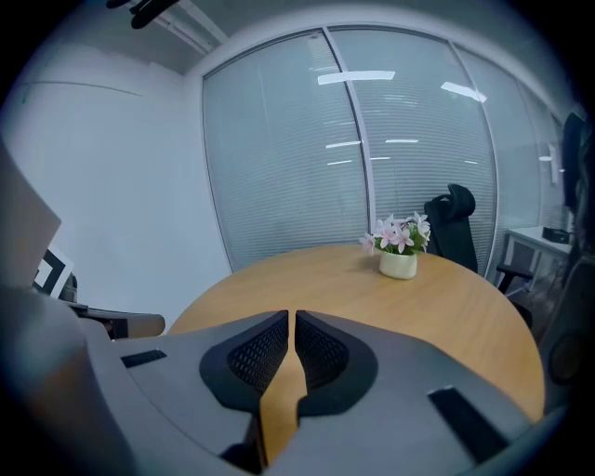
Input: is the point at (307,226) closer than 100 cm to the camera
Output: yep
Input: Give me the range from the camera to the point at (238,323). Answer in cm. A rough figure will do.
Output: 8 cm
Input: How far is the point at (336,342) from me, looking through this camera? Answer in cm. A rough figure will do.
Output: 6 cm
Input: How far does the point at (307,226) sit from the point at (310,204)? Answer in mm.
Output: 121 mm
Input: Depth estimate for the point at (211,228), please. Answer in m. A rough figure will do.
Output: 0.85 m
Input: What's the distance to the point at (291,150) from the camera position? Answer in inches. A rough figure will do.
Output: 26 in
